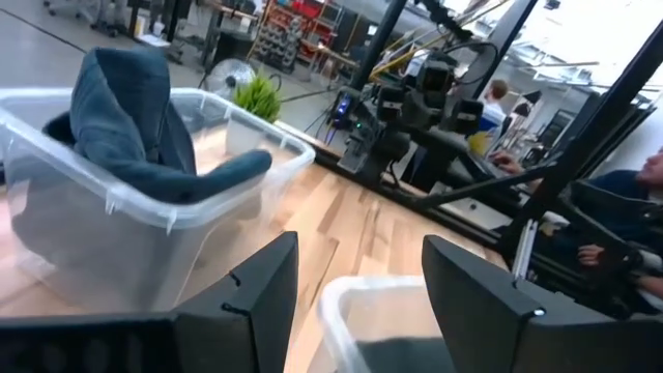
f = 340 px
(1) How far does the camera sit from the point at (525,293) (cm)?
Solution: 6.8 centimetres.
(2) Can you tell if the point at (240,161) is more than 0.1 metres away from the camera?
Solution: Yes.
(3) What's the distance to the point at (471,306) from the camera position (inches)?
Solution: 3.0 inches.
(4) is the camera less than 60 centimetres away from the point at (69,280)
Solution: Yes.
